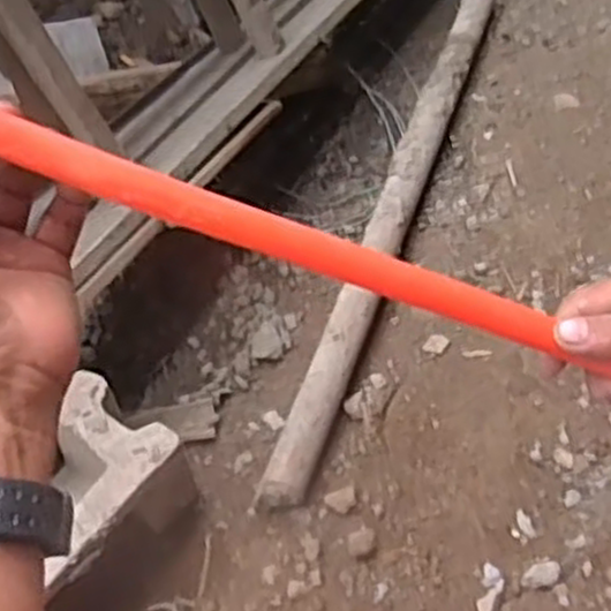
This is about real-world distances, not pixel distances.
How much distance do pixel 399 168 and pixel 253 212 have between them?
719mm

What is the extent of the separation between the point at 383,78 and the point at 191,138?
38.6 centimetres

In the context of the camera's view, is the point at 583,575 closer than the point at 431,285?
No

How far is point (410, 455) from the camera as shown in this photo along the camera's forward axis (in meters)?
0.979

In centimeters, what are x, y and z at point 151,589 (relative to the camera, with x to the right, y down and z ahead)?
(-14.8, 27.8, 94.5)

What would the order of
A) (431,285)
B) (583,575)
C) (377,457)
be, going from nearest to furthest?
(431,285) < (583,575) < (377,457)

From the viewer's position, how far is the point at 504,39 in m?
1.304

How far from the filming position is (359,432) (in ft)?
3.276

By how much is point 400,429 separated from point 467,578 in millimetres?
172

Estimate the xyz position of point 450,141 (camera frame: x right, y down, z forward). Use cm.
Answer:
(20.6, -23.4, 121.0)

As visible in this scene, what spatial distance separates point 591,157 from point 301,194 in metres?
0.405

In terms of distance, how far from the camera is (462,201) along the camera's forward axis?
3.784 ft

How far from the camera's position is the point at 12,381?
394mm

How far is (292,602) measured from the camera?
918 millimetres

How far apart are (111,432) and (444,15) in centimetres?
84.7

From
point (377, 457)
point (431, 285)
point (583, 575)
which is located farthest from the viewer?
point (377, 457)

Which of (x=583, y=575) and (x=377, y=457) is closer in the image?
(x=583, y=575)

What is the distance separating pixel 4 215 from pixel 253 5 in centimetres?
68.3

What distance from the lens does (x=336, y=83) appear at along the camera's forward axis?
129.4cm

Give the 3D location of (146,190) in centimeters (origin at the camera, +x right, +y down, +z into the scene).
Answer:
(-7.3, -5.6, 42.3)

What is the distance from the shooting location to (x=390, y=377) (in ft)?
3.376

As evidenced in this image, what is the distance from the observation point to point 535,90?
48.83 inches
